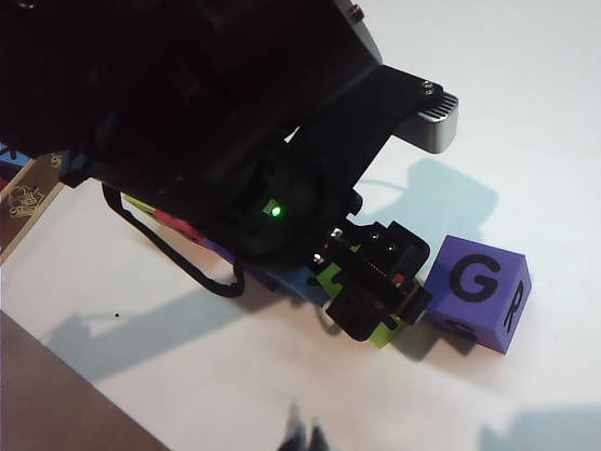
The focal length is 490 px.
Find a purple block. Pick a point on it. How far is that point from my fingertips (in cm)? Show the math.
Where the fingertips would meet: pixel (306, 435), depth ≈ 9.6 cm
Purple block: pixel (479, 282), depth ≈ 29.2 cm
Forward = object depth - fingertip depth = 29.2 - 9.6 = 19.6 cm
Right of the fingertips ≈ 8.5 cm
Down from the fingertips ≈ -1.4 cm
Distance = √(forward² + right² + down²) = √(19.6² + 8.5² + (-1.4)²) = 21.4 cm
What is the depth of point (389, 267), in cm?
22.1
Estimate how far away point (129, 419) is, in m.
0.411
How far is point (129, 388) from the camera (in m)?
0.420
